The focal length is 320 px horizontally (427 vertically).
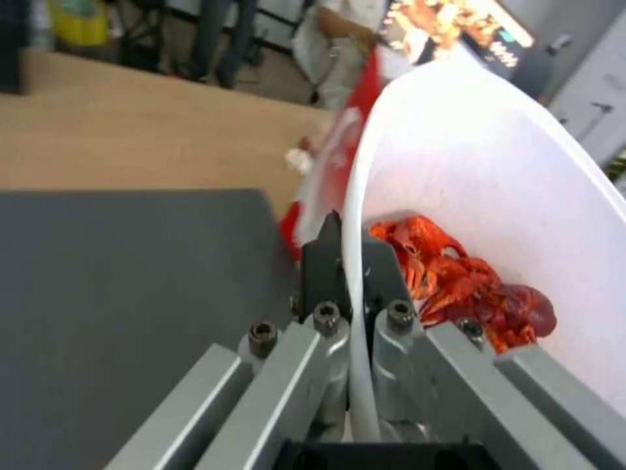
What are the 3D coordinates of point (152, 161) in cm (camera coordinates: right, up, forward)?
(-26.4, 9.1, 52.3)

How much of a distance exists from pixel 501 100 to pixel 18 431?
0.42 meters

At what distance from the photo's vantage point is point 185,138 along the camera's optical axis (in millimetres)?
600

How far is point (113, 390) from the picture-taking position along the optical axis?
0.33 metres

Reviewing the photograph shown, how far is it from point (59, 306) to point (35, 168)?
166mm

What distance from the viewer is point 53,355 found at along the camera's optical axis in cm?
31.6

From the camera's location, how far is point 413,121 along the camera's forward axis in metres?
0.18

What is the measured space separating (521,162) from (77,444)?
0.41 metres

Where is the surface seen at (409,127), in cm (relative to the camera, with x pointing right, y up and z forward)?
(5.7, 4.7, 18.5)

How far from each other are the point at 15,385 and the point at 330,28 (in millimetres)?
1861

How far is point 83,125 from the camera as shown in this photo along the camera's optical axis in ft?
1.61

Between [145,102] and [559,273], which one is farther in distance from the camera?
[145,102]

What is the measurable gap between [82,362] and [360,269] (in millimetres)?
343

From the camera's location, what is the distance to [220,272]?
0.47m

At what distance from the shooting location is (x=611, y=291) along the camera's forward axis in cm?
19.0

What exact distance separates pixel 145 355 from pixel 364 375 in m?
0.34

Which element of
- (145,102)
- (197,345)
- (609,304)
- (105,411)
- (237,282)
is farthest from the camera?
(145,102)

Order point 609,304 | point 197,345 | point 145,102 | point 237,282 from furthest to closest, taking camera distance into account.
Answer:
point 145,102, point 237,282, point 197,345, point 609,304

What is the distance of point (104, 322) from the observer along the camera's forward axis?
356 mm

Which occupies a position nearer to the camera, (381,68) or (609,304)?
(609,304)

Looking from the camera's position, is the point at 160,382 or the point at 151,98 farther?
the point at 151,98

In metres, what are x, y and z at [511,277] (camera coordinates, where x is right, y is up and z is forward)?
(0.141, -0.023, 0.223)

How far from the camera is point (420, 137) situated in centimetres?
19.4
